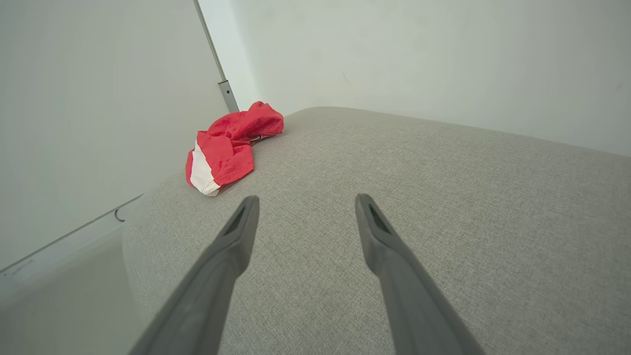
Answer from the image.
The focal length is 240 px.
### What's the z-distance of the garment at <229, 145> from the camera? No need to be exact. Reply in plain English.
Looks like 0.42 m.

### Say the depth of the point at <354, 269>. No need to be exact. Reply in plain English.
Close to 0.20 m.

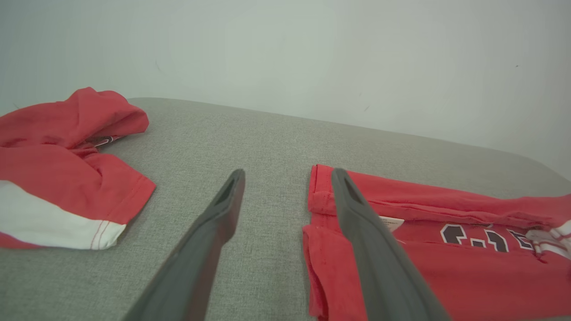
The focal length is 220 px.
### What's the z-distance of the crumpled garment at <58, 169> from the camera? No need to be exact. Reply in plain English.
Looks like 0.19 m.

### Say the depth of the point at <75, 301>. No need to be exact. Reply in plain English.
Close to 0.14 m.

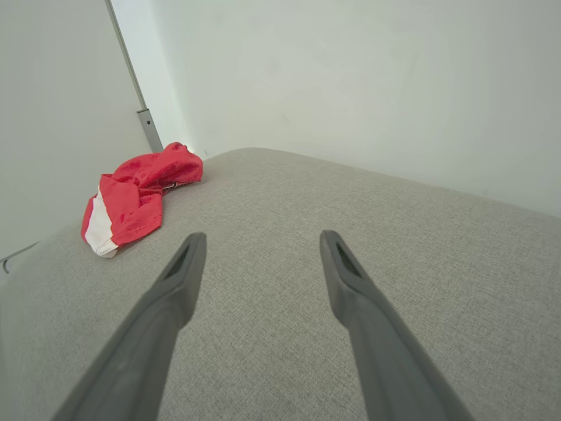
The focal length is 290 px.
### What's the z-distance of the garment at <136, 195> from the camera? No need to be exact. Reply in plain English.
Looks like 0.41 m.

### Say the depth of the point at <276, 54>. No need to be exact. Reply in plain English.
Close to 0.69 m.

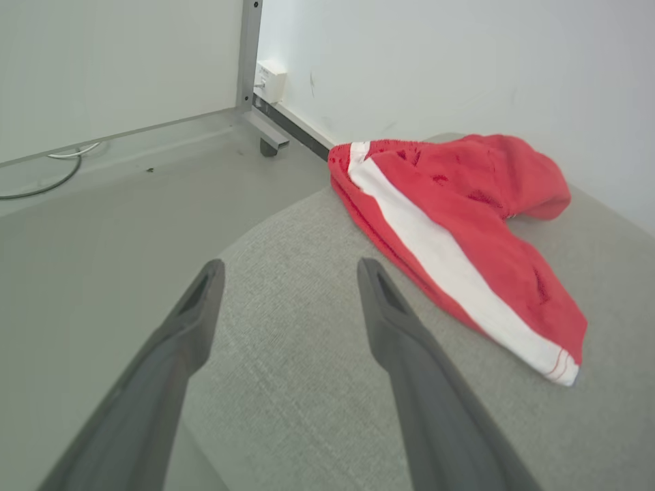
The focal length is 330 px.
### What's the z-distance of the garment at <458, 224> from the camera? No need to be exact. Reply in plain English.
Looks like 0.28 m.

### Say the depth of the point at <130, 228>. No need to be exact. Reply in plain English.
Close to 0.61 m.

